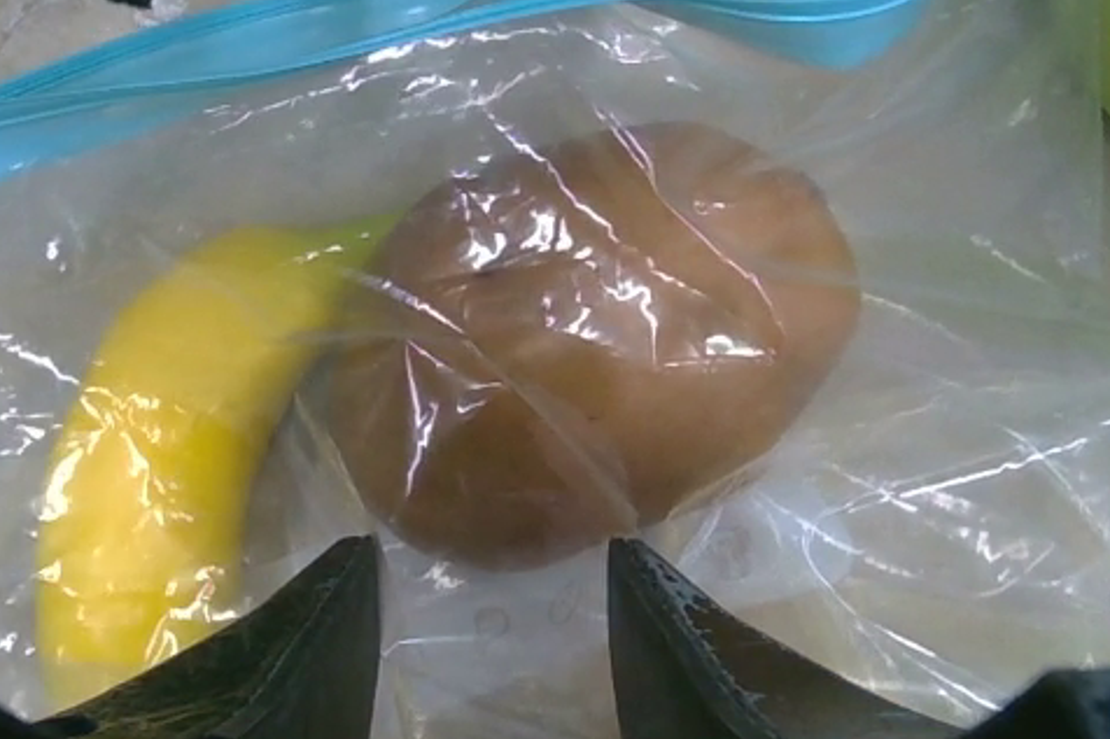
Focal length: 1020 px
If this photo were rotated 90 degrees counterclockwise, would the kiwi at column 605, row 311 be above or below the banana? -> above
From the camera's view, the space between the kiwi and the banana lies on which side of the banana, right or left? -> right
